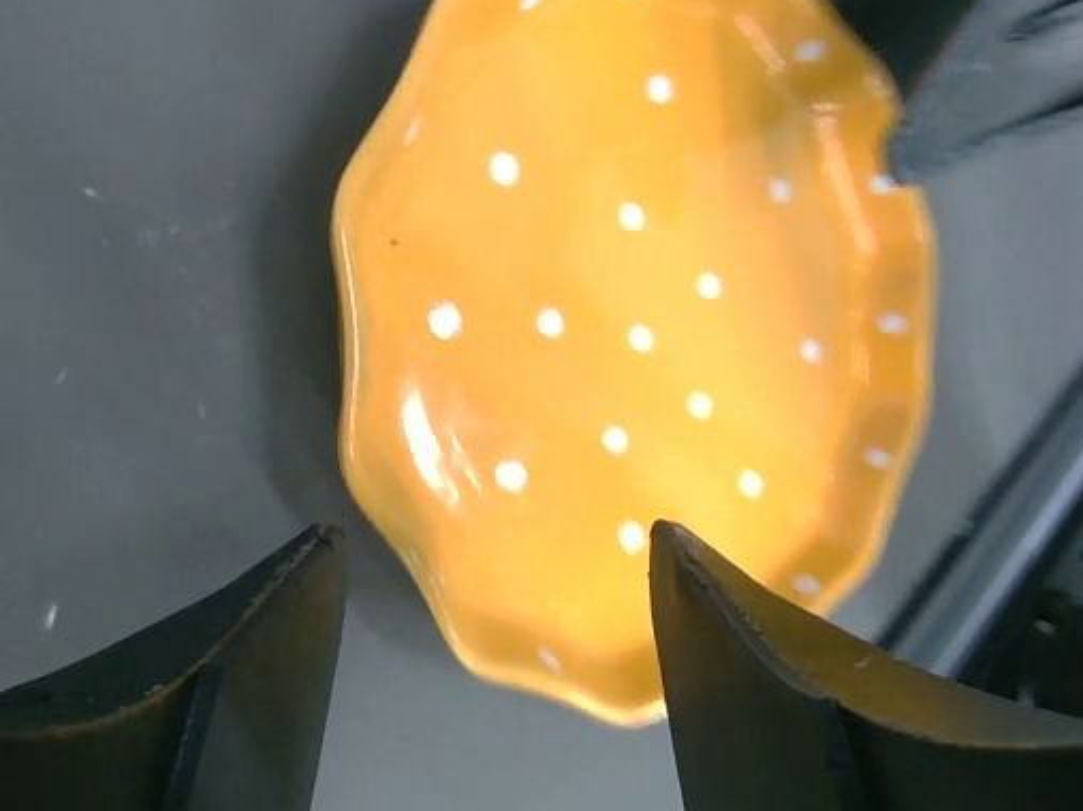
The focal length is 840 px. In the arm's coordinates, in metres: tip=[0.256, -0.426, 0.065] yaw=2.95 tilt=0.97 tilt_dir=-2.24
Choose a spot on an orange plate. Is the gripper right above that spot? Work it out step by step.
Orange plate: at (633, 255)
Where the gripper would land: (404, 519)
Error right in the picture ≈ 0.066 m
Error up in the picture ≈ 0.062 m
Picture right, in the arm's axes = (cos(yaw), sin(yaw)) = (cos(2.95), sin(2.95)) = (-0.982, 0.190)
Picture up, in the arm's axes = (-sin(yaw), cos(yaw)) = (-0.190, -0.982)
Move = error right · picture right + error up · picture up = 0.066 · (-0.982, 0.190) + 0.062 · (-0.190, -0.982) = (-0.077, -0.048) m
New position = tip + move = (0.256, -0.426) + (-0.077, -0.048) = (0.179, -0.474) m
Distance to move = √((-0.077)² + (-0.048)²) = 0.091 m
Lined up (within 0.02 m)? 0.091 ≥ 0.02, so no
